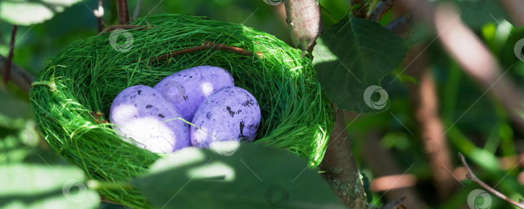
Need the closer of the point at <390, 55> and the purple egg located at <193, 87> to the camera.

The point at <390, 55>.

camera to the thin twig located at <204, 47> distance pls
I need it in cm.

26.4 centimeters.

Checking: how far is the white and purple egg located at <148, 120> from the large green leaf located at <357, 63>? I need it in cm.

7.5 centimeters.

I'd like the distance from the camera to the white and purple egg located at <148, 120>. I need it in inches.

9.3 inches.

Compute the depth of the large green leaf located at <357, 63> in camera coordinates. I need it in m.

0.216 meters.

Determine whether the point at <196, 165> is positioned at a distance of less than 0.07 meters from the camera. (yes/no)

No.

